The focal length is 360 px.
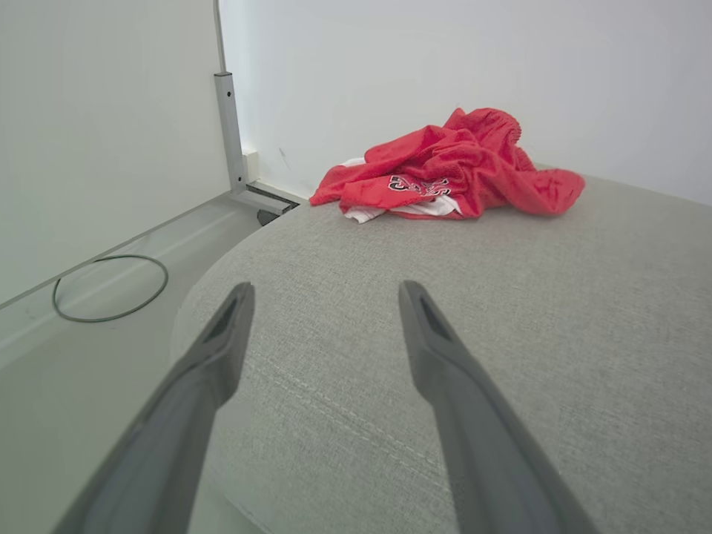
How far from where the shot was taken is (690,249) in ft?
1.068

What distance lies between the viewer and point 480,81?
676mm

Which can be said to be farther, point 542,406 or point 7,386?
point 7,386

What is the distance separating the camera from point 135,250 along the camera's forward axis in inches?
32.51

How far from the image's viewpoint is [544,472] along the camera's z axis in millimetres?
58

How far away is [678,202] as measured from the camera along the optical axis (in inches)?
16.13

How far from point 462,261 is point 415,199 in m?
0.077

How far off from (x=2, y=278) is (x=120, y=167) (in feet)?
0.993

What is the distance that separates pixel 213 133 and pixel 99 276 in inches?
17.68

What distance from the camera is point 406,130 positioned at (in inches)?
30.44

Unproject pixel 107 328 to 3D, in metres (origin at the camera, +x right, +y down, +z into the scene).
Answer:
(-0.489, 0.120, 0.650)

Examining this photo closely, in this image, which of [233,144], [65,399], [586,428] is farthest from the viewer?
[233,144]

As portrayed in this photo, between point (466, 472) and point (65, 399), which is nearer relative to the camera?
point (466, 472)

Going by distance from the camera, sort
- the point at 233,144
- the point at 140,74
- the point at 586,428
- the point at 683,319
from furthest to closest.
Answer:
the point at 233,144, the point at 140,74, the point at 683,319, the point at 586,428

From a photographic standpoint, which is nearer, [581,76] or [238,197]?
[581,76]

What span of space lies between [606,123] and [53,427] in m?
1.006

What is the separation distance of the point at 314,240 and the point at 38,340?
65.2 centimetres

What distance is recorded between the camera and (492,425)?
6.5 cm

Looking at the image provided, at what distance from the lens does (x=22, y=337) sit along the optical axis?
60.6 centimetres

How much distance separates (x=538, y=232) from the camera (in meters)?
0.338

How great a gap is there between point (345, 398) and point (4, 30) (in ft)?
2.411

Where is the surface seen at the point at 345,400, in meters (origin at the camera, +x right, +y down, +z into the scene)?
(-0.006, 0.082, 0.214)

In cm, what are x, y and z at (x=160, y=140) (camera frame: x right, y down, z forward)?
(-43.9, -28.7, 77.1)
